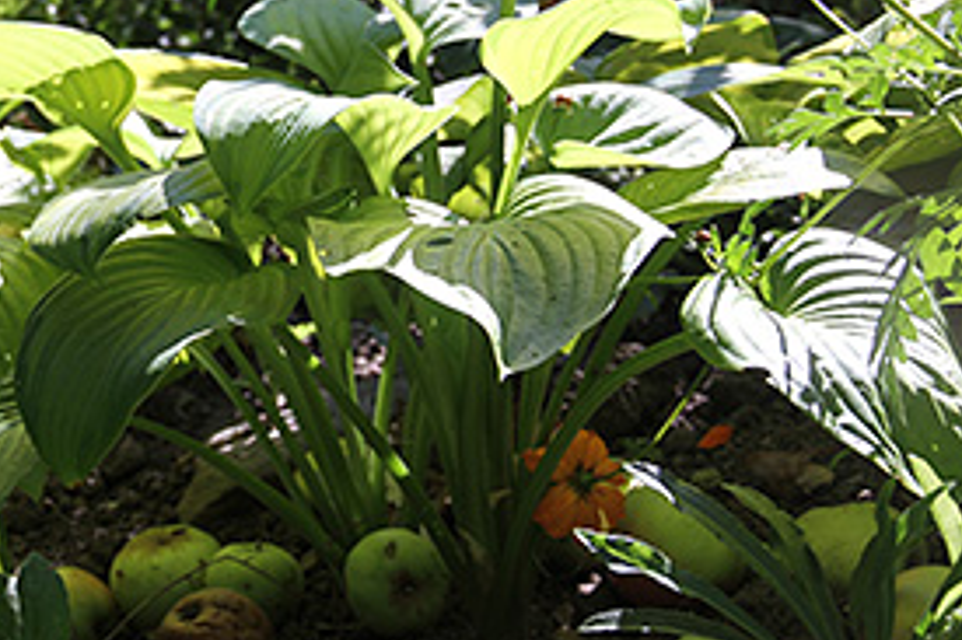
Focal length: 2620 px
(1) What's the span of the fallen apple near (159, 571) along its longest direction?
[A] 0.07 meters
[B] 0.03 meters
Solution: [A]
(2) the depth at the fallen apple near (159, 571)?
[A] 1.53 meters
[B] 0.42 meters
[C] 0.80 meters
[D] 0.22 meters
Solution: [A]
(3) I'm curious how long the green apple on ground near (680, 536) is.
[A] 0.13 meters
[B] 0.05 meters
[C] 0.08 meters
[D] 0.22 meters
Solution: [C]
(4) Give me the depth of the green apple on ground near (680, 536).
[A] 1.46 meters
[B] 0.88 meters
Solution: [A]
